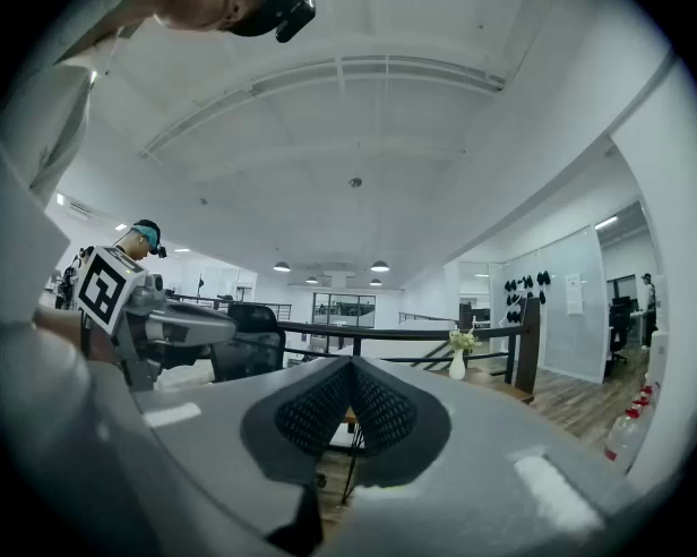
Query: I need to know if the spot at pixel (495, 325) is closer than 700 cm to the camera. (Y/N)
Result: Y.
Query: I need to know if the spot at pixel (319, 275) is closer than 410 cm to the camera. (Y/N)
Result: N.
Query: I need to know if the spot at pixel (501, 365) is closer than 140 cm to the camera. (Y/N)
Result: N.
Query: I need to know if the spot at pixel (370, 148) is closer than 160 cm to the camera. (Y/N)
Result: N.
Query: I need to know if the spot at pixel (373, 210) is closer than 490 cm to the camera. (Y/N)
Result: Y.
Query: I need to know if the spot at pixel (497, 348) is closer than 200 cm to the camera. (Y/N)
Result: N.
